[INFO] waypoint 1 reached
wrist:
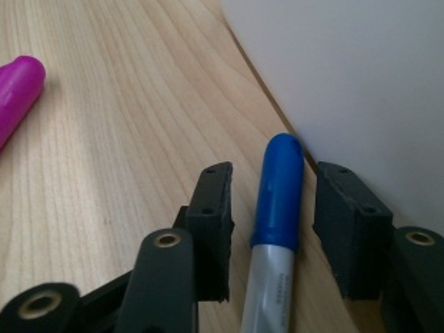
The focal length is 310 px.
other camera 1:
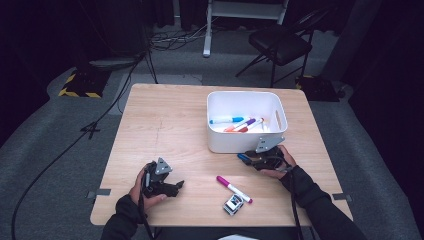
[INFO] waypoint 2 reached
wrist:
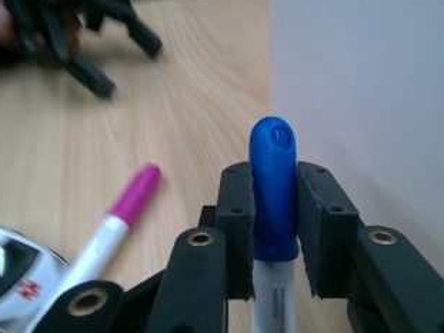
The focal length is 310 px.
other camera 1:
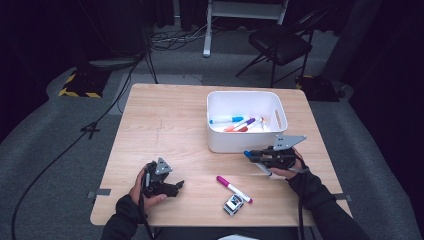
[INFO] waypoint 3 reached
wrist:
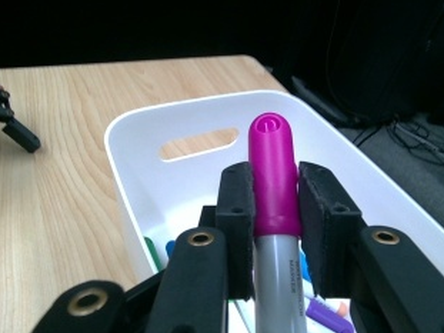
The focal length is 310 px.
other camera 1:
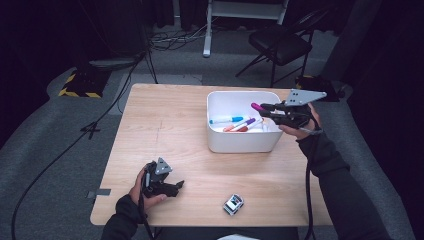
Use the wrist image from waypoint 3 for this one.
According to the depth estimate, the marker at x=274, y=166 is 10 cm from the camera.
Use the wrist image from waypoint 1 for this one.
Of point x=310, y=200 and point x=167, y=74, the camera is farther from point x=167, y=74.
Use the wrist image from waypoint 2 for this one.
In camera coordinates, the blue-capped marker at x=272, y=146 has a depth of 10 cm.
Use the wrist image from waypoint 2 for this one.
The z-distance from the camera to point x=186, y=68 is 33 cm.
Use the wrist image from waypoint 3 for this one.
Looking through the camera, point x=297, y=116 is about 29 cm away.
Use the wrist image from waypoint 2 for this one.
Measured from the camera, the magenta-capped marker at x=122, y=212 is 19 cm away.
